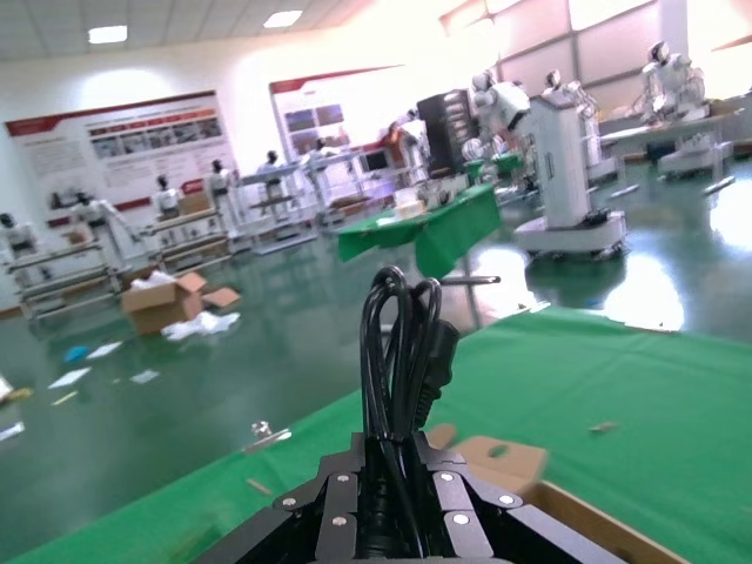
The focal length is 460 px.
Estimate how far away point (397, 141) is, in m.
8.504
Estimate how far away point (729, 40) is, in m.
6.206
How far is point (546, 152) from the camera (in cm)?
327.2
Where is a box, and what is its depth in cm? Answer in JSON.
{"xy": [160, 306], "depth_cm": 414.1}
